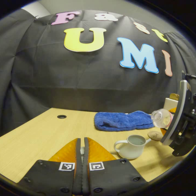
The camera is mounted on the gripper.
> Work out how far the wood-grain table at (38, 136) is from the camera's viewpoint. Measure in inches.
The depth is 9.4 in.
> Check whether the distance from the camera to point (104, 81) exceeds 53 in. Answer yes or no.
no
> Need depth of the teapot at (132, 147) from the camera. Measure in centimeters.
About 18.9 cm.
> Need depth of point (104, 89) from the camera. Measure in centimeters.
It's roughly 61.1 cm from the lens.
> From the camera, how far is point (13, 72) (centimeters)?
I'd say 45.8 cm.
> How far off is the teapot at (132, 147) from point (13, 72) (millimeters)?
The distance is about 954 mm.
